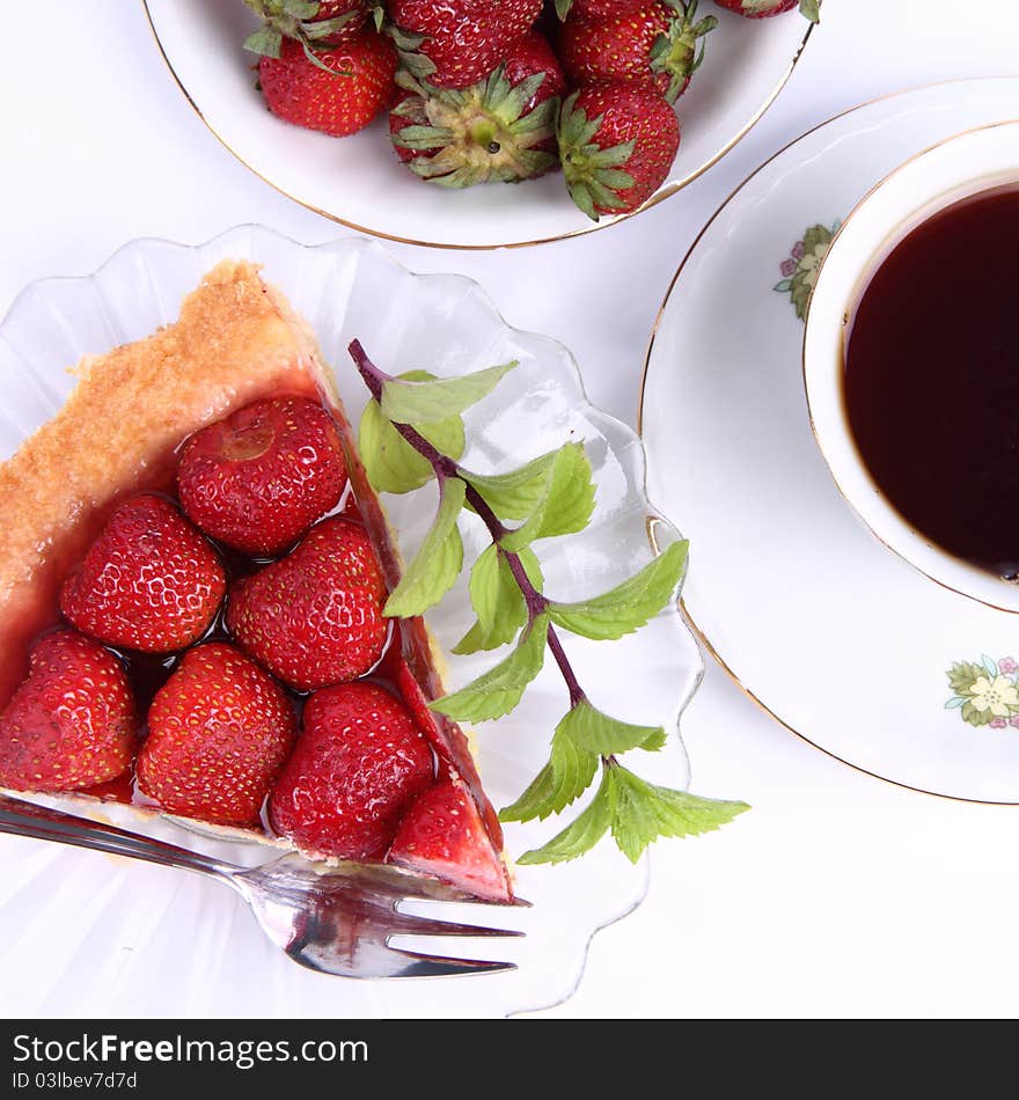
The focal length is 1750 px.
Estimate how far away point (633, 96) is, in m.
0.330
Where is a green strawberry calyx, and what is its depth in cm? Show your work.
Location: (476, 130)
Edges: (394, 133), (555, 131)
Size in pixels = √((555 - 394)² + (133 - 131)²) = 161 px
Physical size ≈ 3.1 cm
Distance from the camera = focal length · physical size / size in pixels = 1750 · 3.1 / 161 = 33.7 cm
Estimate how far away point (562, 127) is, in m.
0.333
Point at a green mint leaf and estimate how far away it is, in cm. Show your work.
Location: (432, 559)
Edges: (407, 617), (464, 485)
Size in pixels = √((464 - 407)² + (617 - 485)²) = 144 px
Physical size ≈ 2.5 cm
Distance from the camera = focal length · physical size / size in pixels = 1750 · 2.5 / 144 = 30.4 cm
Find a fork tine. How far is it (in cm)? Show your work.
Location: (438, 926)
Edges: (386, 923), (522, 933)
Size in pixels = √((522 - 386)² + (933 - 923)²) = 136 px
Physical size ≈ 2.7 cm
Distance from the camera = focal length · physical size / size in pixels = 1750 · 2.7 / 136 = 34.7 cm
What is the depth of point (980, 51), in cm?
37.1
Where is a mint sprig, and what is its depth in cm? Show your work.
Location: (526, 609)
Edges: (354, 341), (646, 845)
Size in pixels = √((646 - 354)² + (845 - 341)²) = 582 px
Physical size ≈ 10.4 cm
Distance from the camera = focal length · physical size / size in pixels = 1750 · 10.4 / 582 = 31.3 cm
